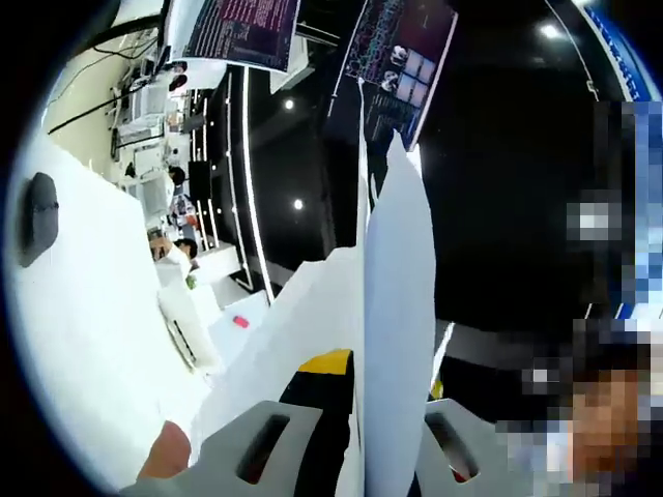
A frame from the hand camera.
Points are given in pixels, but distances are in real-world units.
distance from the spot at pixel (367, 98) to the spot at pixel (334, 237) is roughly 2.63 m
distance from the spot at pixel (463, 340) to the spot at pixel (528, 186) is roughly 1.76 m
distance from the spot at pixel (199, 329) to the spot at pixel (224, 284) is roughly 5.90 m
